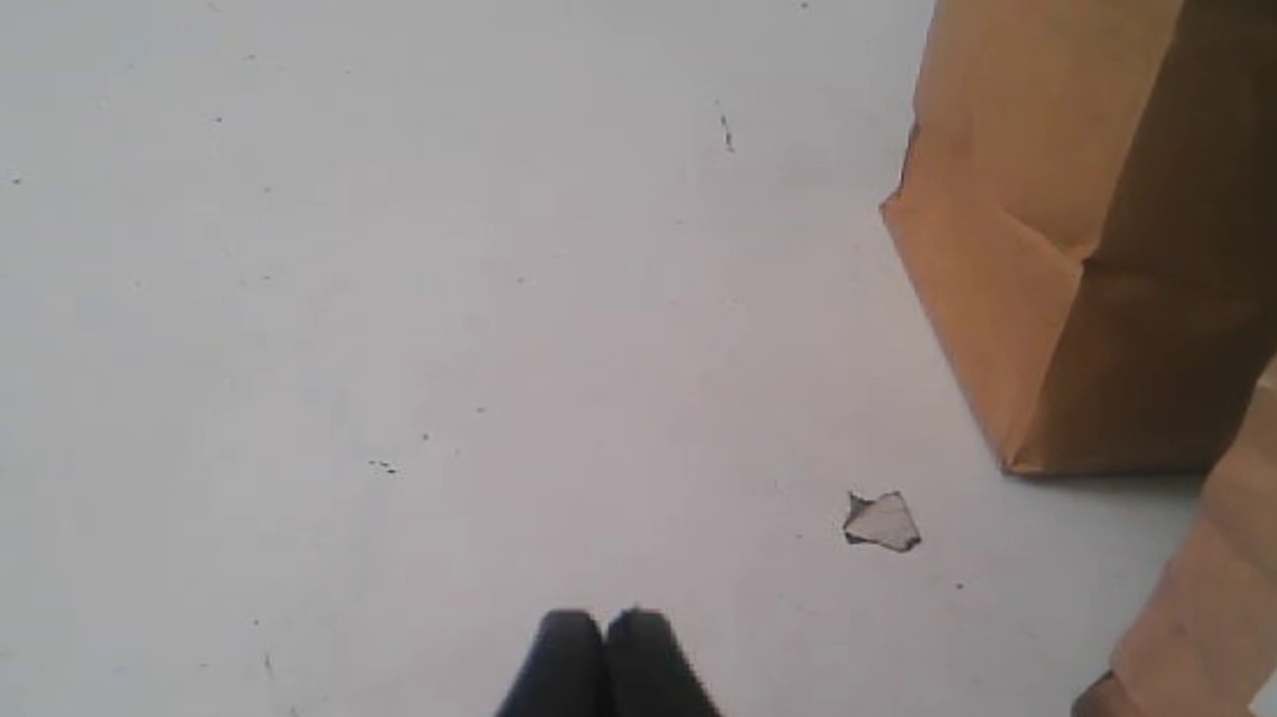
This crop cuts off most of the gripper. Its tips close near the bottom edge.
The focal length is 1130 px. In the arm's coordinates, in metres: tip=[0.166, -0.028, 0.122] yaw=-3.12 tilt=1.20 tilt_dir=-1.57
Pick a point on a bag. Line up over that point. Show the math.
Bag: pixel (1109, 167)
Spot straight below the gripper: below the image
Gap right in the image ≈ 0.113 m
Gap up in the image ≈ 0.152 m
Image right, in the arm's axes = (cos(yaw), sin(yaw)) = (cos(-3.12), sin(-3.12)) = (-1.000, -0.022)
Image up, in the arm's axes = (-sin(yaw), cos(yaw)) = (0.022, -1.000)
Move = gap right × image right + gap up × image up = 0.113 × (-1.000, -0.022) + 0.152 × (0.022, -1.000) = (-0.110, -0.154) m
New position = tip + move = (0.166, -0.028) + (-0.110, -0.154) = (0.056, -0.182) m
Length of the move = √((-0.110)² + (-0.154)²) = 0.189 m
Already lined up (within 0.02 m)? 0.189 ≥ 0.02, so no
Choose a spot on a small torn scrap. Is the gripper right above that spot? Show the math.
Small torn scrap: pixel (881, 517)
Spot straight below the gripper: below the image
Gap right in the image ≈ 0.088 m
Gap up in the image ≈ 0.142 m
Image right, in the arm's axes = (cos(yaw), sin(yaw)) = (cos(-3.12), sin(-3.12)) = (-1.000, -0.022)
Image up, in the arm's axes = (-sin(yaw), cos(yaw)) = (0.022, -1.000)
Move = gap right × image right + gap up × image up = 0.088 × (-1.000, -0.022) + 0.142 × (0.022, -1.000) = (-0.085, -0.144) m
New position = tip + move = (0.166, -0.028) + (-0.085, -0.144) = (0.081, -0.172) m
Length of the move = √((-0.085)² + (-0.144)²) = 0.167 m
Lined up (within 0.02 m)? 0.167 ≥ 0.02, so no
